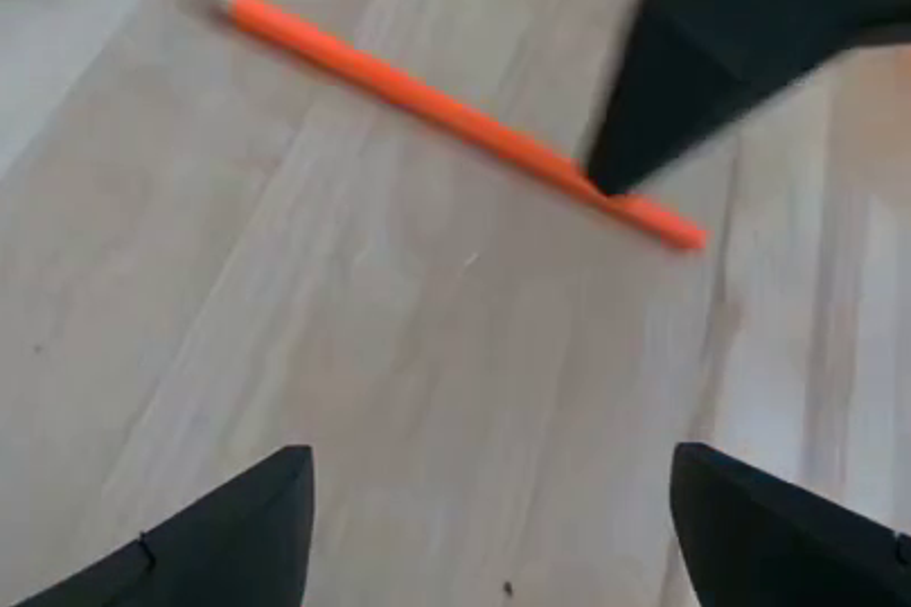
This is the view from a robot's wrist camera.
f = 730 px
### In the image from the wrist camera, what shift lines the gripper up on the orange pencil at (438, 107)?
0.9 cm left; 5.1 cm up

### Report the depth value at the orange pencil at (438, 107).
approx. 20.7 cm

